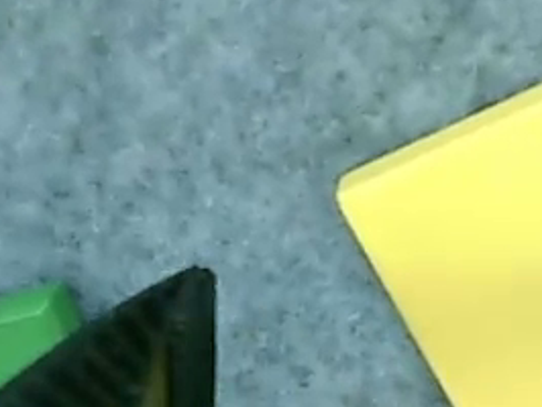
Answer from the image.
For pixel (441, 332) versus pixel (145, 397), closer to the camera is pixel (145, 397).
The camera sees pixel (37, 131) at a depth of 15.2 centimetres.
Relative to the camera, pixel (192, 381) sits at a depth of 11.4 centimetres.
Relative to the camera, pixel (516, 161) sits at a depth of 13.3 centimetres.
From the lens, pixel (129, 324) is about 11.0 centimetres away.
